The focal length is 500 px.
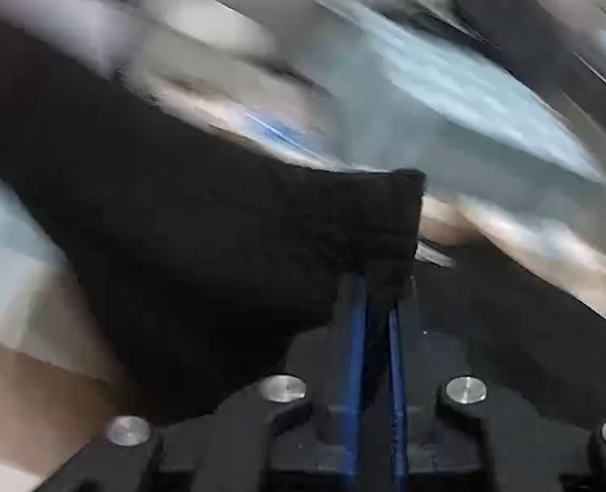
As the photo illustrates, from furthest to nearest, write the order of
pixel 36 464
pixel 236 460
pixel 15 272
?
pixel 15 272, pixel 36 464, pixel 236 460

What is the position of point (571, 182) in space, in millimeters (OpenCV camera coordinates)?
(695, -150, 1176)

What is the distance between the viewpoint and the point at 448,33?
1.569 metres

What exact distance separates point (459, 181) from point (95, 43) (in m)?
1.240

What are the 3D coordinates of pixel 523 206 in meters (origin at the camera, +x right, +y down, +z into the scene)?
(0.563, -0.092, 1.206)

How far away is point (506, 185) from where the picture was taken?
1.165m

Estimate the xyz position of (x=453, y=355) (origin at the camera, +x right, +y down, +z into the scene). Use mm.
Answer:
(28, 21, 91)

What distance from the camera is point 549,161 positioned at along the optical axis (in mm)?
1141

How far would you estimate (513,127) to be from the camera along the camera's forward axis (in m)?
1.208

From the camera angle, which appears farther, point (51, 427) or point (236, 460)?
point (51, 427)

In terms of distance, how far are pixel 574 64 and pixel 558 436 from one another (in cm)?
333.7

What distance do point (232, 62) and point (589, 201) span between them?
1.049m

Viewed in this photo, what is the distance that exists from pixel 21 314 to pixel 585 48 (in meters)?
3.409

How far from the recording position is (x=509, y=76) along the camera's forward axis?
1.633 meters

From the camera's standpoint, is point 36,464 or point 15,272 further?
point 15,272

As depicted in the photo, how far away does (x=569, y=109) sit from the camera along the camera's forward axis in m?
2.655

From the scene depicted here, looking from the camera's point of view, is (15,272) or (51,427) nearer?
(51,427)

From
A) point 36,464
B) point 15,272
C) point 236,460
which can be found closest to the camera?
point 236,460

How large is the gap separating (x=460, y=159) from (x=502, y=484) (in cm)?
112.9

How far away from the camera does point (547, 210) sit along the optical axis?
1224 millimetres

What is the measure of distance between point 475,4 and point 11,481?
73.98 inches

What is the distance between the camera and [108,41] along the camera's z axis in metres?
1.535

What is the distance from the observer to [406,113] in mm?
1033
